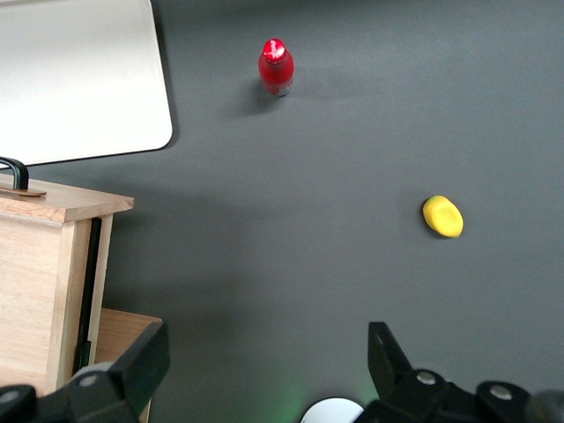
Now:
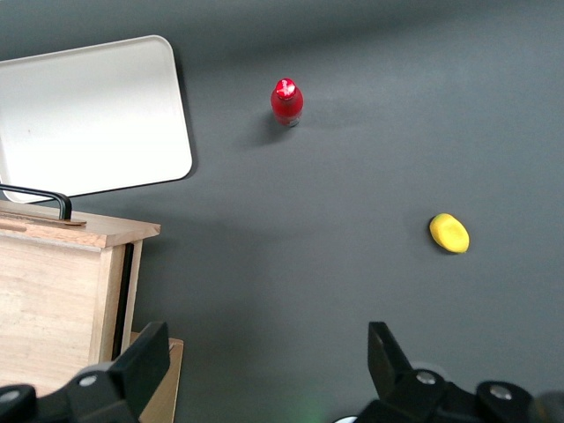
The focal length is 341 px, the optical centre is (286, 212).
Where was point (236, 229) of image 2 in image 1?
[219, 205]
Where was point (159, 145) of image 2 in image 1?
[136, 111]
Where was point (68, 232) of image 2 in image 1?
[21, 204]
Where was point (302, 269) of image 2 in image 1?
[288, 249]
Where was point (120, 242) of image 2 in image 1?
[84, 217]
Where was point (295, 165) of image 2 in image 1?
[284, 138]
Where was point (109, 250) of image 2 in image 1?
[71, 225]
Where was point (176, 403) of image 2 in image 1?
hidden
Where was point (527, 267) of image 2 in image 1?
[519, 254]
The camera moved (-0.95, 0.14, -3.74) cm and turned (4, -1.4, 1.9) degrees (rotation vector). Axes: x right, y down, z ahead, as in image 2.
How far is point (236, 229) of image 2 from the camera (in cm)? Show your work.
In image 1: (219, 205)
Lens distortion: small
Without the rotation = (219, 205) rotated by (-4, 1.4, -1.9) degrees = (228, 231)
Disparity in x = 228 - 236 = -8 px, too small to triangulate
Depth by eye ≈ 66.6 cm
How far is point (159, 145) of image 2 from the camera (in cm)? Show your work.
In image 1: (136, 111)
Lens distortion: small
Without the rotation = (136, 111) rotated by (-4, 1.4, -1.9) degrees = (146, 142)
Disparity in x = 146 - 159 = -13 px
Pixels from centre = 146 - 286 = -140 px
Depth = (focal length × move right - pixels from centre × move ahead) / disparity = (341 × (-0.95) - (-140) × (-3.74)) / (-13) = (-323.95 - 523.6) / (-13) = -847.55 / (-13) = 65.2 cm
